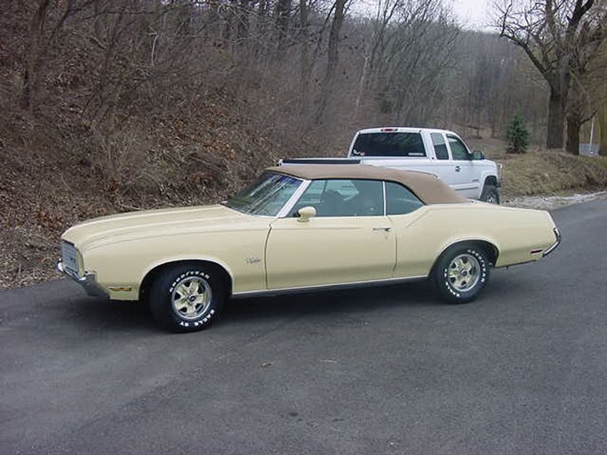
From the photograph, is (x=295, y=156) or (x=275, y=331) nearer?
(x=275, y=331)

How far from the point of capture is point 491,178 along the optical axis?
47.0 ft

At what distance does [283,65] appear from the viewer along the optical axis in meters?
18.5

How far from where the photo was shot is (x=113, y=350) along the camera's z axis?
528 centimetres

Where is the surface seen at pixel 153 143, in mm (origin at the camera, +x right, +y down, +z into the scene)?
(-3244, -1814, 13367)

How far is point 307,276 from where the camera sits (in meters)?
6.16

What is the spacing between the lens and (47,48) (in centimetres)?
1116

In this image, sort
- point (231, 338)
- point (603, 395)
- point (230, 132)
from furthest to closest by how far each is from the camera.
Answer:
point (230, 132)
point (231, 338)
point (603, 395)

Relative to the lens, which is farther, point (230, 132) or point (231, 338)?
point (230, 132)

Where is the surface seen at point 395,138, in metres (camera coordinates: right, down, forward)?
(1.90, -1.86, 12.87)

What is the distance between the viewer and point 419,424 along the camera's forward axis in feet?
13.1

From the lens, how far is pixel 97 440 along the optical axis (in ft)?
12.3

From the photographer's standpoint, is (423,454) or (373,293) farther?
(373,293)

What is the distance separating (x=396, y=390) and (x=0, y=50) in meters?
10.6

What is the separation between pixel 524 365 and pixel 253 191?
3435 mm

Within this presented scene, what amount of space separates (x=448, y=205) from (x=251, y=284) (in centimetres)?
250

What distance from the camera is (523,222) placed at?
23.8 ft

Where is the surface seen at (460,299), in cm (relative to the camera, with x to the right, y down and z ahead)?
(175, 80, 690)

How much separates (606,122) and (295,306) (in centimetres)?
3799

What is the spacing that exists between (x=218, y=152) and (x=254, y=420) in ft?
35.9

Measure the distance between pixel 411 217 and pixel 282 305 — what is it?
1.71 metres

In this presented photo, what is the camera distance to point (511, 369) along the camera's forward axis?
495cm

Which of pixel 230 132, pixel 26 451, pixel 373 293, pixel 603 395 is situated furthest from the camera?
pixel 230 132
